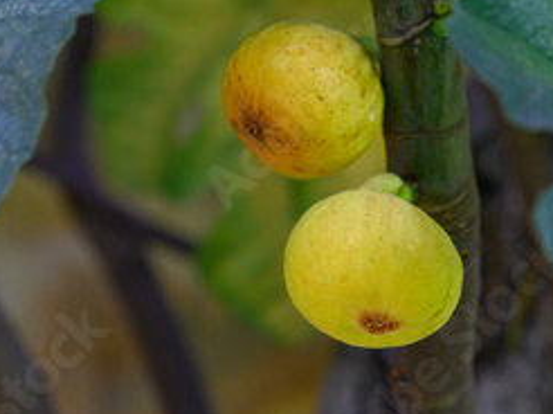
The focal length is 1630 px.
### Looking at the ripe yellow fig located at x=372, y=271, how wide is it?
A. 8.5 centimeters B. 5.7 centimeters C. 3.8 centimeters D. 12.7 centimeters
C

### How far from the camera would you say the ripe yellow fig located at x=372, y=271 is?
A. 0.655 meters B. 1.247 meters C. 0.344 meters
C

